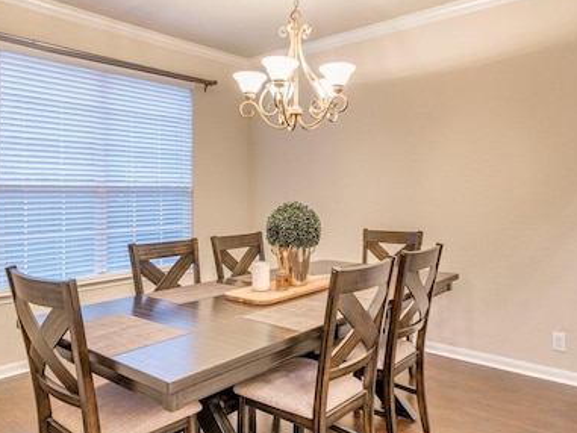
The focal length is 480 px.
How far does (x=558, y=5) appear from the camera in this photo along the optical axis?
115 inches

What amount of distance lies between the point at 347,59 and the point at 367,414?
310cm

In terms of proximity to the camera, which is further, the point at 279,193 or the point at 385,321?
the point at 279,193

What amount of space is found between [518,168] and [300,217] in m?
1.71

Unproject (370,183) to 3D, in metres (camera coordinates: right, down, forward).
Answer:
(0.71, -0.28, 4.07)

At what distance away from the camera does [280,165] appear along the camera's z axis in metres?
4.82

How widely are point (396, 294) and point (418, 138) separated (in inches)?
77.0

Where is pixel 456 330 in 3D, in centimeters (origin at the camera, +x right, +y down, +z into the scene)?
(128, 85, 358)

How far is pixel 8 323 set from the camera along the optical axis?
11.9ft

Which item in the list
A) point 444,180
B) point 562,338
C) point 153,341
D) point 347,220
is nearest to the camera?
point 153,341

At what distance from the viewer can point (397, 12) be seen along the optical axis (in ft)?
11.9

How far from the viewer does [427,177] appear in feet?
12.1

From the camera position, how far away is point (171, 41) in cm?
440

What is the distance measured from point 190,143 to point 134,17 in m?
1.21

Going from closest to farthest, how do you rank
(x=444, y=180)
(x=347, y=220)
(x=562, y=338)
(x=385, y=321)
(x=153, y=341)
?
(x=153, y=341)
(x=385, y=321)
(x=562, y=338)
(x=444, y=180)
(x=347, y=220)

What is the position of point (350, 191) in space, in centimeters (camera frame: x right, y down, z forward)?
(56, -23, 422)

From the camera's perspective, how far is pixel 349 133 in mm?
4195

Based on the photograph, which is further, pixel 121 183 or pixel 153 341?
pixel 121 183

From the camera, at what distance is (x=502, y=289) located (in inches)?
130

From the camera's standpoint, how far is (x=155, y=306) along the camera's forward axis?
2.42 m

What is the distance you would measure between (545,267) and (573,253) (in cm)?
20

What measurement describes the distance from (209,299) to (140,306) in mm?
325

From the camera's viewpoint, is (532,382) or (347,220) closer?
(532,382)
